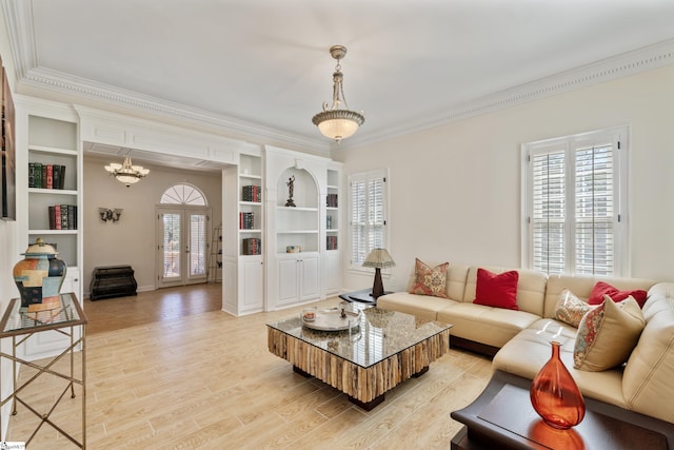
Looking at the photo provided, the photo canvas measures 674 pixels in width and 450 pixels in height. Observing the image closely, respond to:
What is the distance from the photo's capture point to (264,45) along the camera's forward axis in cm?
301

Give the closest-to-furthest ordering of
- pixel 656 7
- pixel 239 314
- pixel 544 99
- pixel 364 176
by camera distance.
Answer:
pixel 656 7 → pixel 544 99 → pixel 239 314 → pixel 364 176

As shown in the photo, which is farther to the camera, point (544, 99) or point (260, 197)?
point (260, 197)

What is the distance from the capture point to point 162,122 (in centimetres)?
435

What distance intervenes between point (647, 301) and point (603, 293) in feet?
1.31

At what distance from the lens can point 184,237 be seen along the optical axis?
7969 mm

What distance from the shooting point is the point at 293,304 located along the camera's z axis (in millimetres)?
5609

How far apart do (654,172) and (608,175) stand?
1.15ft

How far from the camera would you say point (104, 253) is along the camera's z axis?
682 cm

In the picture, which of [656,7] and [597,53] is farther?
[597,53]

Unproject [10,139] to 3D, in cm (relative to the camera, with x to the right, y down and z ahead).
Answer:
(-233, -61, 227)

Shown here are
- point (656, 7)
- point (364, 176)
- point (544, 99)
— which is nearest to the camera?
point (656, 7)

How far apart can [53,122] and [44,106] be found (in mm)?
235

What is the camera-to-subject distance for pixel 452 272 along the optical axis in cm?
428

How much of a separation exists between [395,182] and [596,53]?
114 inches

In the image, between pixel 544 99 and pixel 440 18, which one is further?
pixel 544 99

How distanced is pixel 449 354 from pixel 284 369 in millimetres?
1777

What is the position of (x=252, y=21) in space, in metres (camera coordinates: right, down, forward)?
(-0.71, -1.70, 2.66)

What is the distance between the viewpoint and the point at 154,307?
5656mm

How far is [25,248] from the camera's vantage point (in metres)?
3.31

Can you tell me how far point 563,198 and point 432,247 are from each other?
5.90 feet

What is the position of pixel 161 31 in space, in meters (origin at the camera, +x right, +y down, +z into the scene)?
(-1.54, -1.70, 2.79)

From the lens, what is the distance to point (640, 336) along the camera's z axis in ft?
5.95
